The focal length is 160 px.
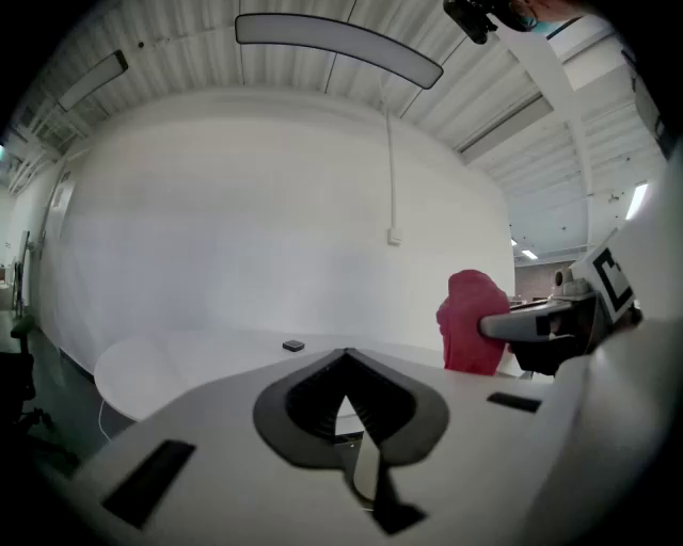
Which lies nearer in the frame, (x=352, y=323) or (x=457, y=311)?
(x=457, y=311)

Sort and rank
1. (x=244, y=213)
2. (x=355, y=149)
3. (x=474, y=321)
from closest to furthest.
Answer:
1. (x=474, y=321)
2. (x=244, y=213)
3. (x=355, y=149)

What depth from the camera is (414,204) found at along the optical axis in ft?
3.016

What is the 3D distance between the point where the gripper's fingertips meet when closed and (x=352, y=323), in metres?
0.712

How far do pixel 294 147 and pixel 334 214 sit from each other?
455mm

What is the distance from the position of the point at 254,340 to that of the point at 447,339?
767 mm

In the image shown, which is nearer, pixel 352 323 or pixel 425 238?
pixel 352 323

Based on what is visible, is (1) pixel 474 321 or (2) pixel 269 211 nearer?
(1) pixel 474 321

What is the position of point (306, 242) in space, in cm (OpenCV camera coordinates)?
(-17.1, -14.9, 74.4)

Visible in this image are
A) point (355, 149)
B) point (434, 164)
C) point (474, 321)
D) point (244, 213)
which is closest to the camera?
point (474, 321)

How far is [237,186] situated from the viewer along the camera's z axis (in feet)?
2.136

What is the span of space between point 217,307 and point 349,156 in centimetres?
105.7

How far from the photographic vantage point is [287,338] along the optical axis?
2.295 ft

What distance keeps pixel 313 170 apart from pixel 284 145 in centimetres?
22.7

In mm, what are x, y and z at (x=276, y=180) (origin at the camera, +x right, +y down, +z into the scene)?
(-329, -466, 705)

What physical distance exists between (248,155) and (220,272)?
0.622 metres

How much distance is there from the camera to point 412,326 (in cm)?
88.4

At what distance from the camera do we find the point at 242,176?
65.7 centimetres

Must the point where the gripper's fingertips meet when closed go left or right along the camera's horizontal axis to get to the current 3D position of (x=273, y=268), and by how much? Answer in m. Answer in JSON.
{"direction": "left", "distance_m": 0.324}

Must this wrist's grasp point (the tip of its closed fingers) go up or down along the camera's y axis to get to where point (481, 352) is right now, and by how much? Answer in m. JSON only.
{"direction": "down", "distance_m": 0.033}

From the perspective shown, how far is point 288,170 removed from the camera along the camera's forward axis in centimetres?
72.0

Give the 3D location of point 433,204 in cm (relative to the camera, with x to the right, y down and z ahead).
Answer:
(62.0, -47.7, 96.5)

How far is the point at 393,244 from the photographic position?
2.841 feet

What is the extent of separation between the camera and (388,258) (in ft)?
2.809

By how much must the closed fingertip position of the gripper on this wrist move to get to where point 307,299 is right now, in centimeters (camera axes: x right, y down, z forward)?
(-17.3, 6.6, 63.2)

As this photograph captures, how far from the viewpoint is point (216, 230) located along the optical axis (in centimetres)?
62.6

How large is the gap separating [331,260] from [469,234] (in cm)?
111.3
